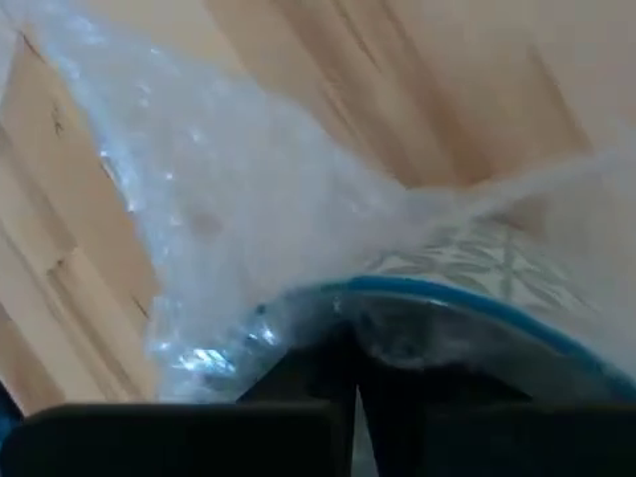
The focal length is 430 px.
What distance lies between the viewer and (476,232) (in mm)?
136

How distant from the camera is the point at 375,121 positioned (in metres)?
0.14

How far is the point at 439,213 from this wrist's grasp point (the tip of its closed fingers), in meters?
0.05

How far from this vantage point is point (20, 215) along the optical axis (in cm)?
20.1

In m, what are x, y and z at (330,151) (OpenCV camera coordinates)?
(0.004, -0.029, 0.146)

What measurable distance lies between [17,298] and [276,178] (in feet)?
0.54

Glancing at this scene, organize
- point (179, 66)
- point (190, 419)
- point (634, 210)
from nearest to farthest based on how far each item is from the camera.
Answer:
point (190, 419) < point (634, 210) < point (179, 66)

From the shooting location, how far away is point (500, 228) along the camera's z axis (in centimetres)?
13.6

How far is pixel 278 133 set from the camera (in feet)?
0.49

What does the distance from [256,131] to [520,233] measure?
95 mm

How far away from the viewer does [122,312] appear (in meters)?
0.20

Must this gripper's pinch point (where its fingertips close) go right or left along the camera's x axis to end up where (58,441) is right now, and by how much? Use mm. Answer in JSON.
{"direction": "left", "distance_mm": 31}

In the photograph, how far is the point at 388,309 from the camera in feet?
0.29

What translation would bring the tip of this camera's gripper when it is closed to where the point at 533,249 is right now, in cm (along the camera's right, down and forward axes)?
(5.8, -1.6, 2.6)

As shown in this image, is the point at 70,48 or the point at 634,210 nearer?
the point at 634,210

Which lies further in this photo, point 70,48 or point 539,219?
point 70,48

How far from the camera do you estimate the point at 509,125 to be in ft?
0.42

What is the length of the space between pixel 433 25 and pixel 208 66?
0.08m

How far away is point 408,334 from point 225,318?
116mm

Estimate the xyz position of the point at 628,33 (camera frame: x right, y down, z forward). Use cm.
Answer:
(8.2, -5.4, 11.3)

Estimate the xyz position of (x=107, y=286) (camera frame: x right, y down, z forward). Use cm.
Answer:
(-9.7, 2.2, 19.8)

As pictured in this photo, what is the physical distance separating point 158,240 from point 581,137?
15.7 centimetres

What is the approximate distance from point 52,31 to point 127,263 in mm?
96

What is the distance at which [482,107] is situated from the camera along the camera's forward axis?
0.13 metres

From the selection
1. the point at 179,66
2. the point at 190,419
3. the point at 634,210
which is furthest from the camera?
the point at 179,66

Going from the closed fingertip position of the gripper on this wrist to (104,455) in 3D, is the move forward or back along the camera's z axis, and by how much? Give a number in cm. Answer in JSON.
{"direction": "back", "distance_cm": 7.4}

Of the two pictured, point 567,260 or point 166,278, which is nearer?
point 567,260
